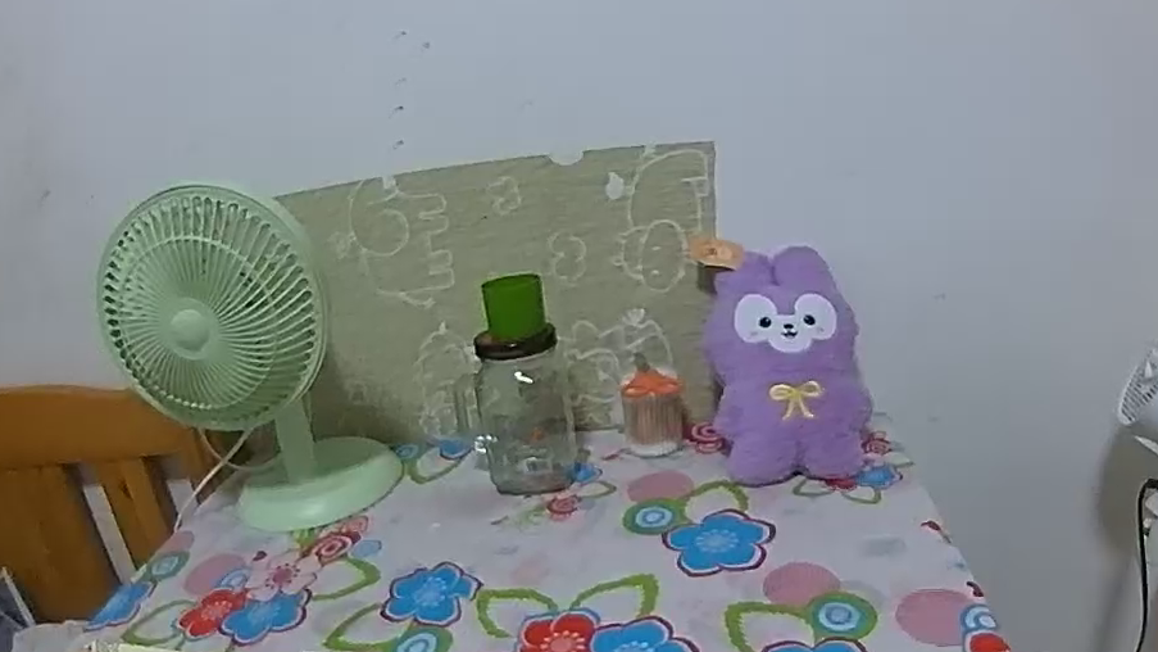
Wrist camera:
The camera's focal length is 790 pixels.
In the camera's image, would moving the green fan straight to the right head it toward the purple plush rabbit?
=> Yes.
If the picture were mirrored horizontally, on which side of the green fan would the purple plush rabbit show up, left or right?
=> Left.
